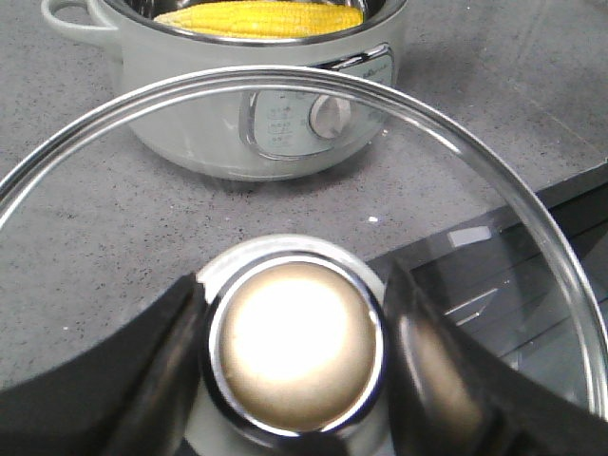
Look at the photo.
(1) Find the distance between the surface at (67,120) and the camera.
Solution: 17.0 in
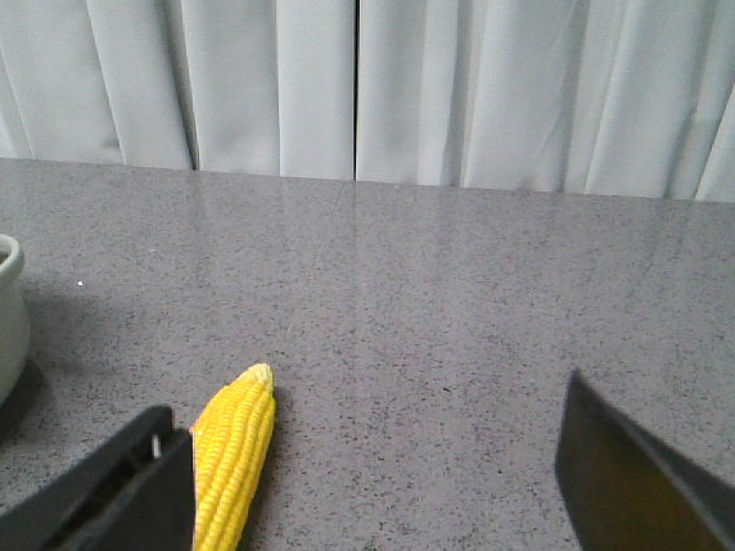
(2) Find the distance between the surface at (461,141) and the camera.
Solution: 28.5 in
